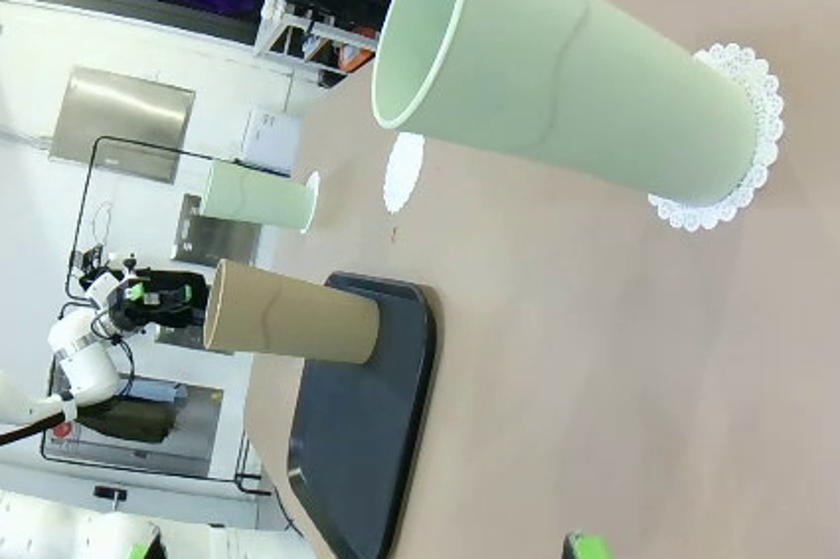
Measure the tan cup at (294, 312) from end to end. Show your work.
Real span ≈ 16.2 cm
Opposite edges: (211, 304), (378, 321)
Apparent span = √((378 - 211)² + (321 - 304)²) = 168 px
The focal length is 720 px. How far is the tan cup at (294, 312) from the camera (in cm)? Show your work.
Depth = focal length × real span / apparent span = 720 × 16.2 / 168 = 69.4 cm
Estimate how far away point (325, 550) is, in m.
0.743
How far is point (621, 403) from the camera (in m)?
0.349
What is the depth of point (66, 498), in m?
4.372
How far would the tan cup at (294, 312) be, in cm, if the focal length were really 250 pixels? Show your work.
Depth = focal length × real span / apparent span = 250 × 16.2 / 168 = 24.1 cm
